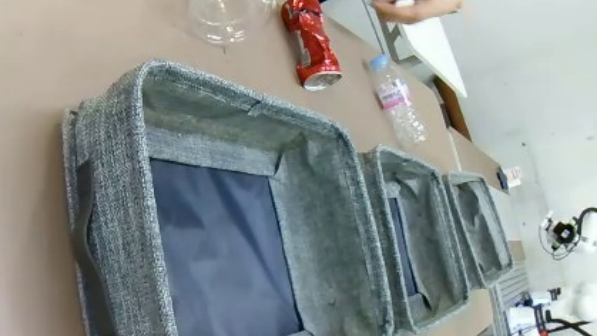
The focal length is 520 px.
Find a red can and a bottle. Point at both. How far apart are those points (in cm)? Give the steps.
Red can: pixel (302, 12), depth: about 63.3 cm
Bottle: pixel (391, 87), depth: about 85.6 cm
Offset across the image: about 17.4 cm
Depth offset = 85.6 - 63.3 = 22.3 cm
Total distance = sqrt(offset across the image^2 + depth offset^2) = sqrt(17.4^2 + 22.3^2) = 28.3 cm
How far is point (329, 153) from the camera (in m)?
0.514
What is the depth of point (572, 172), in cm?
335.4
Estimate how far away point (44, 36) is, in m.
0.343
